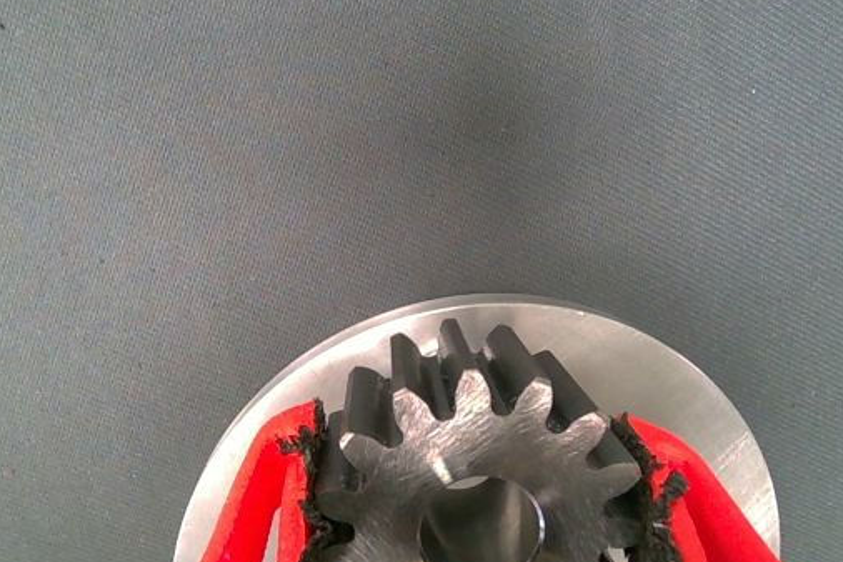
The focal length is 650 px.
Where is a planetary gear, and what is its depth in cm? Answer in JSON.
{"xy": [473, 511], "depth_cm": 8.3}
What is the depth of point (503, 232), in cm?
13.0
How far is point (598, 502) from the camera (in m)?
0.080
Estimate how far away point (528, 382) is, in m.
0.078
